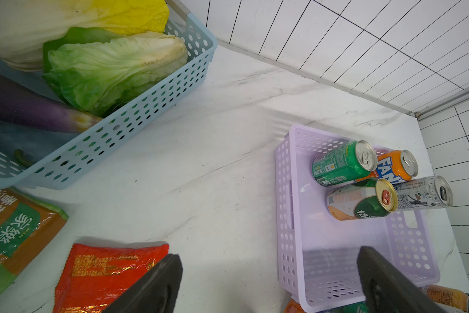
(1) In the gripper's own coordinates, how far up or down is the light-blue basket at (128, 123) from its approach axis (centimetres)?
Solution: Move the gripper 2.2 cm up.
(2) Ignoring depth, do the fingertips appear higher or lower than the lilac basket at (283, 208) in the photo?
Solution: In the photo, the fingertips appear lower than the lilac basket at (283, 208).
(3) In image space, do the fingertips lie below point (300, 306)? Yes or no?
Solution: No.
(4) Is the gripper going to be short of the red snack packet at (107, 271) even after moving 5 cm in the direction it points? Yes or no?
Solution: yes
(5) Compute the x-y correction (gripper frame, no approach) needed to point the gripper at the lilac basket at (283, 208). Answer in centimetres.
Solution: In the gripper's own frame, pointing the fingers straight at the lilac basket at (283, 208) calls for a shift of 4.2 cm to the right and 11.8 cm down.
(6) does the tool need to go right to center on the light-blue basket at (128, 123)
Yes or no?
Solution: no
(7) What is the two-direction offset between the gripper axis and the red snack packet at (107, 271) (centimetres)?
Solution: Move 17.4 cm to the left and 11.2 cm down.
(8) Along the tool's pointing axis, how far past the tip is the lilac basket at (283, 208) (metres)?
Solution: Estimated 0.169 m.
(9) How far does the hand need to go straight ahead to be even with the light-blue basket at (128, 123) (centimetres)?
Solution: The light-blue basket at (128, 123): 16.5 cm.
